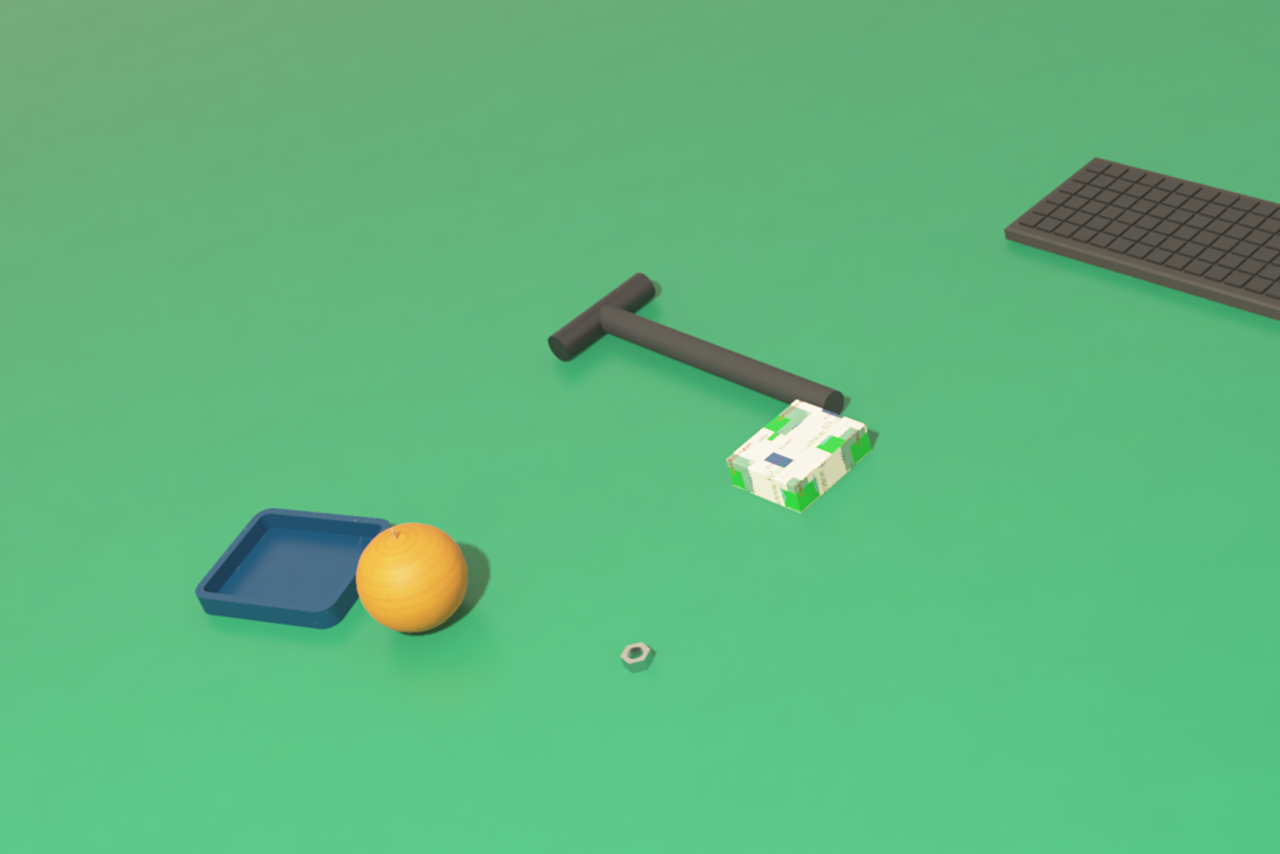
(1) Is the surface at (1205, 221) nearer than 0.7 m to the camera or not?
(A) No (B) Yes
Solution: A
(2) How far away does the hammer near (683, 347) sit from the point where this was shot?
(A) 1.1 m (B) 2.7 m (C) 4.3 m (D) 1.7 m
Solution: D
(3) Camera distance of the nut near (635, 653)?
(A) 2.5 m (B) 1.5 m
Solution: B
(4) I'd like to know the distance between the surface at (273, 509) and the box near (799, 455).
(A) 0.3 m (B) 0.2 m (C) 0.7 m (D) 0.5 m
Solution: D
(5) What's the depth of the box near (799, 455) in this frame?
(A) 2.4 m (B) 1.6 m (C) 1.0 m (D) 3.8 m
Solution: B
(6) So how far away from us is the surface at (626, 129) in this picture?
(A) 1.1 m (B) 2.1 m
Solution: B
